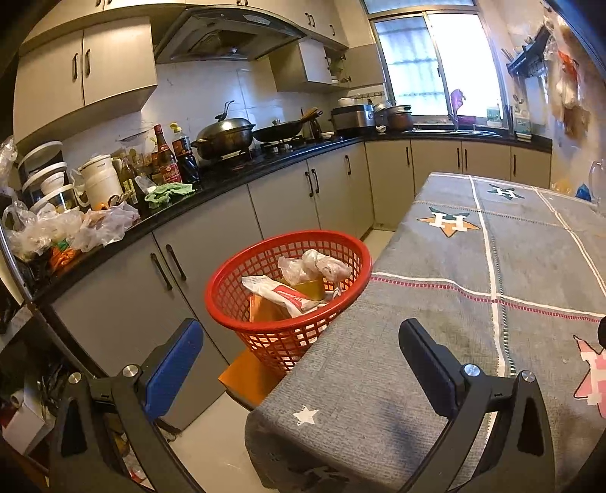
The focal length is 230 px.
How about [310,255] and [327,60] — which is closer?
[310,255]

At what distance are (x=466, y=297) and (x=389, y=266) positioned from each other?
0.09 meters

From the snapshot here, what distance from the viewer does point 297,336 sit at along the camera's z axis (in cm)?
21.0

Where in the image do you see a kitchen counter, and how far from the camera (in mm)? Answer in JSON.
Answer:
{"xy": [212, 182], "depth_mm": 778}

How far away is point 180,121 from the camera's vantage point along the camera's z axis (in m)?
1.01

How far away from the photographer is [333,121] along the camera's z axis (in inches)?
63.21

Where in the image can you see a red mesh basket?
(227, 288)

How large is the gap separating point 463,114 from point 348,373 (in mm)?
2170

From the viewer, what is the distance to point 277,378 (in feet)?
1.11

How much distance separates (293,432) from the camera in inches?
4.59

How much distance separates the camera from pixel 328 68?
1497mm

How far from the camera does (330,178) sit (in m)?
1.27

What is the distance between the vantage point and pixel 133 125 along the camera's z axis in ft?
2.63

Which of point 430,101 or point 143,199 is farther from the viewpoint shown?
point 430,101

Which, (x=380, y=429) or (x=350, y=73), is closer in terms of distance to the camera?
(x=380, y=429)

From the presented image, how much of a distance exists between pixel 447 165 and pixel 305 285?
151.0 centimetres

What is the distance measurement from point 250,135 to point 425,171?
1182 mm

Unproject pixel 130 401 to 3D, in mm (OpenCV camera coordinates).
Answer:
(-52, 46, 46)

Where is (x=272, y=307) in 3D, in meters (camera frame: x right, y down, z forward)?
(-0.039, 0.075, 0.309)
